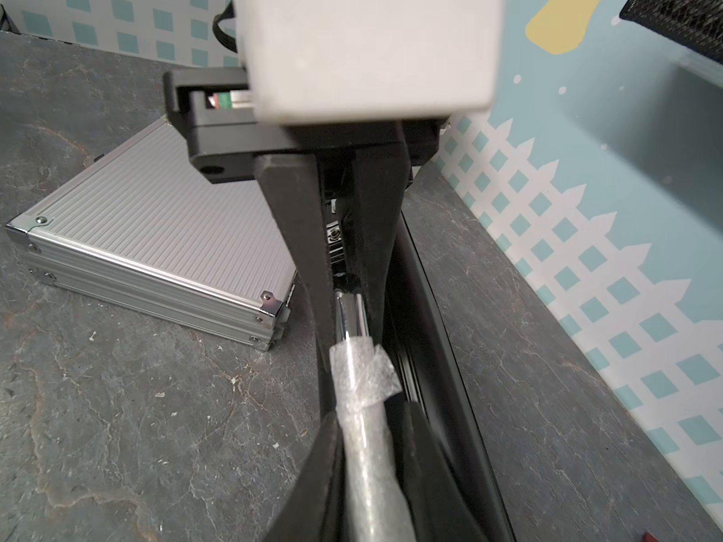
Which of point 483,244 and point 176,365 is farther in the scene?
point 483,244

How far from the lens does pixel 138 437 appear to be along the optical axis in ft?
0.764

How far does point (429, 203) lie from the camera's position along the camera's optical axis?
577 mm

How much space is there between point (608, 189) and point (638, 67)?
0.154 metres

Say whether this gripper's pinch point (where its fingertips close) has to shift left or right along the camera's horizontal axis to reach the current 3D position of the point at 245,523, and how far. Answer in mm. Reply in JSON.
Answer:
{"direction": "left", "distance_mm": 86}

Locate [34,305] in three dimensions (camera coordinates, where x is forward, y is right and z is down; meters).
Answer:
(0.261, -0.273, 0.027)

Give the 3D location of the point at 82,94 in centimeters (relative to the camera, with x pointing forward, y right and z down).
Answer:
(42.8, -39.0, -23.1)

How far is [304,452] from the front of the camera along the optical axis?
0.865ft

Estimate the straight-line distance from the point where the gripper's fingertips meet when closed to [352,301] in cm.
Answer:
4.2

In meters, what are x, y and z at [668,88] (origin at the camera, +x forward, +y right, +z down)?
(0.385, 0.407, -0.225)

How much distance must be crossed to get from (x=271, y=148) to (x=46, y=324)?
290 mm

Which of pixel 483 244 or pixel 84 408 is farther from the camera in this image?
pixel 483 244

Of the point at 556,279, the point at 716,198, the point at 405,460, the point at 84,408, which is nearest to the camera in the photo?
the point at 405,460

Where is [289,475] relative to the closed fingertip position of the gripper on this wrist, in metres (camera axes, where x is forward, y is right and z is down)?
(0.154, -0.061, 0.105)

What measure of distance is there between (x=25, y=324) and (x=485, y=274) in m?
0.540

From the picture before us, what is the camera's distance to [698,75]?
1.185 ft

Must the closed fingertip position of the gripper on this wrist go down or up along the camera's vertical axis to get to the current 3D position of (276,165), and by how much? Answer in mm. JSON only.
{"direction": "up", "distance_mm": 79}

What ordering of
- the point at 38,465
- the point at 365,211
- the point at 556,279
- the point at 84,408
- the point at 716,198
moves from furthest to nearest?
1. the point at 556,279
2. the point at 716,198
3. the point at 84,408
4. the point at 38,465
5. the point at 365,211

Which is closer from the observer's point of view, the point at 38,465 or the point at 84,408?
the point at 38,465

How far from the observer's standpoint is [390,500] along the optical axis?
0.219 feet

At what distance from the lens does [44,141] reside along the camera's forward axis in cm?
36.0

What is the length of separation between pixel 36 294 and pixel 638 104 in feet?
2.376

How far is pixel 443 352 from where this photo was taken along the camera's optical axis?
0.111 metres

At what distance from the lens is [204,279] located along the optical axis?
0.847 feet

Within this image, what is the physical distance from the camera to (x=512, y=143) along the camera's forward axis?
0.567 metres

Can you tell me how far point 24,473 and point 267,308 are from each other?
0.175m

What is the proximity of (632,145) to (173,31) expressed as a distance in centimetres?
80.7
